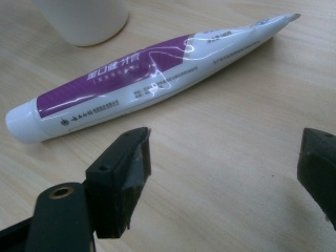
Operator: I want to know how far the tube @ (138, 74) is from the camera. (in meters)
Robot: Somewhere near 0.151 m.
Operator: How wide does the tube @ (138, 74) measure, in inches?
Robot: 1.4 in, roughly.
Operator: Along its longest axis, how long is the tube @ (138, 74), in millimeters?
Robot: It's about 195 mm long.
